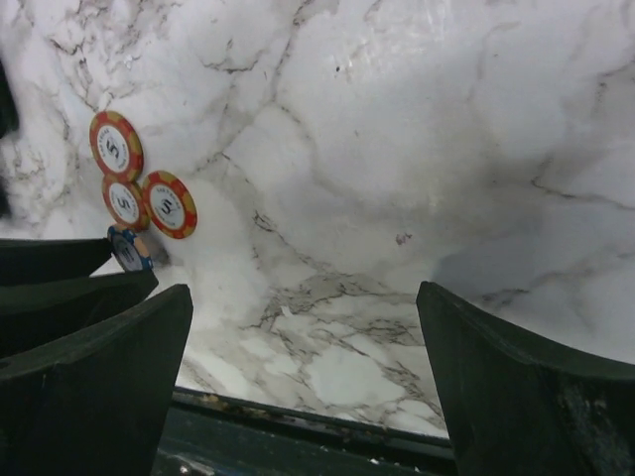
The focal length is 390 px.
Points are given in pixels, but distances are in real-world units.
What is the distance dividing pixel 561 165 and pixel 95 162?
0.244 meters

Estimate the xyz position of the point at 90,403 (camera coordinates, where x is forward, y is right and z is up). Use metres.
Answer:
(0.081, -0.048, -0.034)

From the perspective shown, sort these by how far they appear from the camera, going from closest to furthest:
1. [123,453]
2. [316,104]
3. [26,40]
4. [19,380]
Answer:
[19,380]
[123,453]
[316,104]
[26,40]

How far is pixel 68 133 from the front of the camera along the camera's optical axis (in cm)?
23.9

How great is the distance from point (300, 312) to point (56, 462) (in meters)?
0.136

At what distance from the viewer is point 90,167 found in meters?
0.243

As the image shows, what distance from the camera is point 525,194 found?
0.409 ft

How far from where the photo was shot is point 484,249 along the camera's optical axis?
0.457 feet

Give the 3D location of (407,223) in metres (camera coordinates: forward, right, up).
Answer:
(0.150, 0.034, 0.006)

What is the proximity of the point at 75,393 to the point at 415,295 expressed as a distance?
12.3 cm

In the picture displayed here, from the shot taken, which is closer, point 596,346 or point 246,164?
point 596,346

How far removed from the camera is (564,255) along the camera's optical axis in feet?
0.415

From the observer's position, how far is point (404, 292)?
164 millimetres

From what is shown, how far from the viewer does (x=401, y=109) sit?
13.3 cm

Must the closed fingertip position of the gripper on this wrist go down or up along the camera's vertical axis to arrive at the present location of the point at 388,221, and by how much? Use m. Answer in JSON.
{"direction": "up", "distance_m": 0.027}

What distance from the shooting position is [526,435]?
0.071 m

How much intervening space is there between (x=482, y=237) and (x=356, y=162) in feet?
0.176

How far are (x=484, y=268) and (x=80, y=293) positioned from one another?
17.8cm

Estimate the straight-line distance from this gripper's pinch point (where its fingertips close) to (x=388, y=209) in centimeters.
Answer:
4.5

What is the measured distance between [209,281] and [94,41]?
13.8cm

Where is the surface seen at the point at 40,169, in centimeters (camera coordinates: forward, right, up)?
(27.6, -20.1, 5.1)

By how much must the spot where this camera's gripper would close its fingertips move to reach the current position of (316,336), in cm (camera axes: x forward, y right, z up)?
(5.5, 0.4, -3.1)

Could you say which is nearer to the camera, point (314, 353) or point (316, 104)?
point (316, 104)

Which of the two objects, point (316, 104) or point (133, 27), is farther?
point (133, 27)

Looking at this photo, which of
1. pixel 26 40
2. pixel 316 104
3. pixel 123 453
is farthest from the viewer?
pixel 26 40

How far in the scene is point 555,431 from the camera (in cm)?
6.2

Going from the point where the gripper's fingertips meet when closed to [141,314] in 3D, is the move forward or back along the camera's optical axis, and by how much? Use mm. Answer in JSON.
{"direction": "back", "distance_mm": 42}
